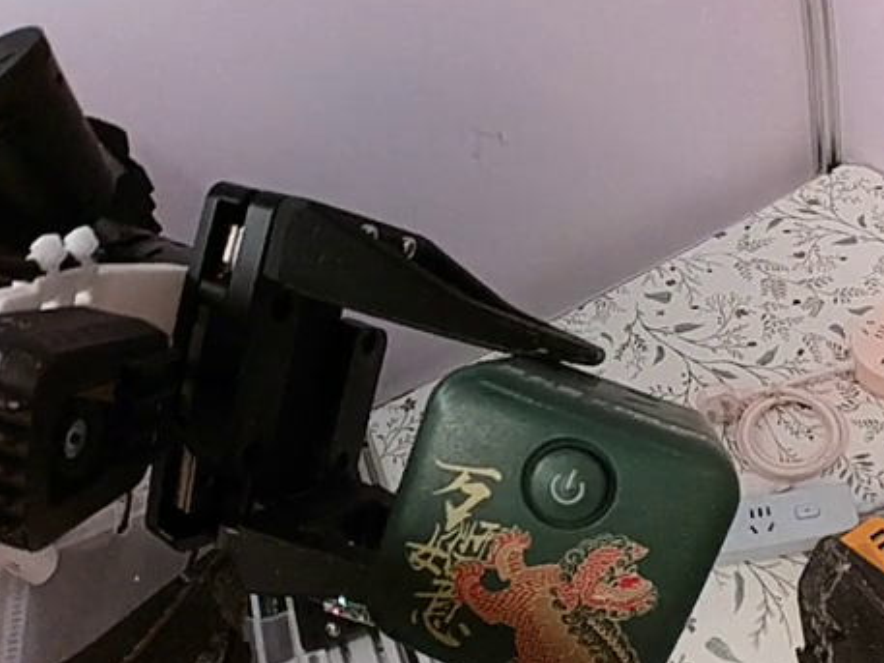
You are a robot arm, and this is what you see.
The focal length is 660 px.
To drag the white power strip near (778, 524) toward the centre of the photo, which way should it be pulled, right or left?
left
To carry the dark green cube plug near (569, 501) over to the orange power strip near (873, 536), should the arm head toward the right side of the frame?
yes
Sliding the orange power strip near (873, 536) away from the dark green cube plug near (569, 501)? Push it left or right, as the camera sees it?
right
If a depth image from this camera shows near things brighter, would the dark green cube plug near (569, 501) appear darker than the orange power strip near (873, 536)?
no
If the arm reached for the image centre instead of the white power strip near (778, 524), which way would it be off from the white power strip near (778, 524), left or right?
left
